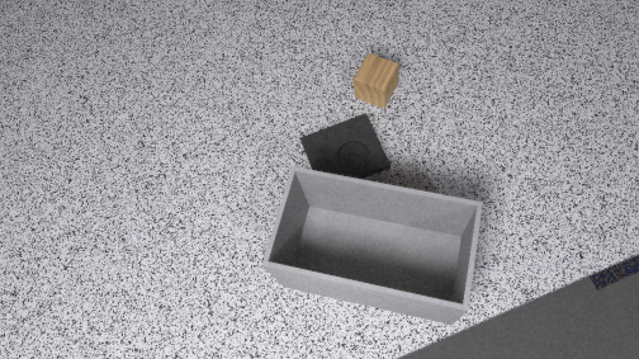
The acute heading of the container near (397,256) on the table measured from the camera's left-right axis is 15 deg.
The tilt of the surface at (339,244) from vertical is 90 deg.
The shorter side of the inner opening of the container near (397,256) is 6.9 cm.
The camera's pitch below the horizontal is 65 deg.
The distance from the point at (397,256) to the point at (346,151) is 10.8 cm.
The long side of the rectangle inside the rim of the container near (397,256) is 13.3 cm.
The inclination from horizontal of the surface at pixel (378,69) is 0 deg.
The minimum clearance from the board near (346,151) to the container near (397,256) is 1.1 cm.
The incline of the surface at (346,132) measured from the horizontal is 0 deg.
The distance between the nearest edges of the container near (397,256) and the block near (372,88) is 10.8 cm.
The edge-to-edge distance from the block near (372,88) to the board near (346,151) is 1.6 cm.
